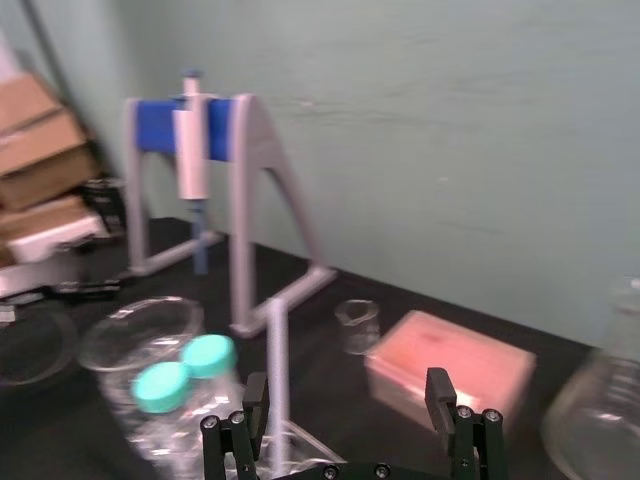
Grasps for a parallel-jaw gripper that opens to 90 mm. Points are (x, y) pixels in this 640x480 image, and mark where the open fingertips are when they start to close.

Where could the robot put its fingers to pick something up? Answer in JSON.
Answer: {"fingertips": [[332, 334], [385, 329]]}

